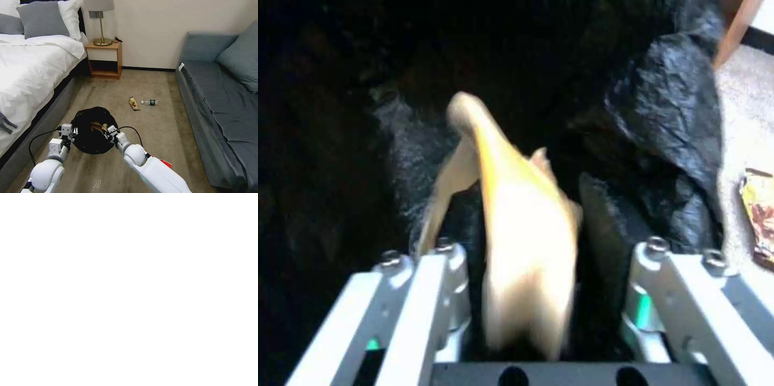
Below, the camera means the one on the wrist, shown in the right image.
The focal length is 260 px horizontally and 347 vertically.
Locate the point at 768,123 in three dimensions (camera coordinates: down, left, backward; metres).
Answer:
(-0.142, -0.674, -0.697)

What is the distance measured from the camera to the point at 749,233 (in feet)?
1.58

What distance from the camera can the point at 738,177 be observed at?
56.7cm

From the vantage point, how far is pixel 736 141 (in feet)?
2.11

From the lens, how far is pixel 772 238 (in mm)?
456

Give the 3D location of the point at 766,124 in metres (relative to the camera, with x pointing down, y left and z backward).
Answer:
(-0.139, -0.664, -0.693)

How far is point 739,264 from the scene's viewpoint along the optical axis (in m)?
0.44

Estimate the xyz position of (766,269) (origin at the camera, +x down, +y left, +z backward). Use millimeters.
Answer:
(96, -424, -441)

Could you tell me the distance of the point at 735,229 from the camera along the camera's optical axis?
0.48m

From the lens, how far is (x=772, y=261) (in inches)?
17.13

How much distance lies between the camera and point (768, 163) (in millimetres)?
603

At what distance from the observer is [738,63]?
2.967 feet
